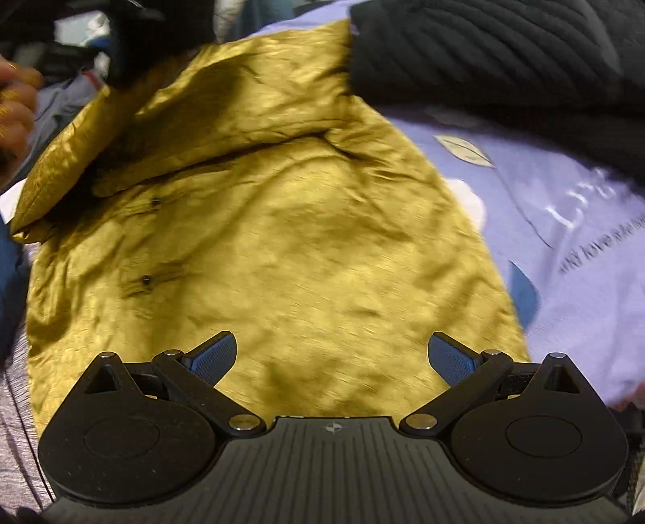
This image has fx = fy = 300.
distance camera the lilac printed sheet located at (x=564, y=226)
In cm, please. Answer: 19.1 centimeters
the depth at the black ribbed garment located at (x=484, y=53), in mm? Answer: 177 millimeters
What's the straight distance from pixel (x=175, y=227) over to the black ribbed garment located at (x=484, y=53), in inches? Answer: 11.8 inches
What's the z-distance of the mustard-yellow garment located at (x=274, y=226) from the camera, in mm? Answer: 218 millimeters
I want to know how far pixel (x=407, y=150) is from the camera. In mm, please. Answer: 228 millimeters
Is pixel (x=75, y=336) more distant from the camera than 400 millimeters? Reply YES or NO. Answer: NO
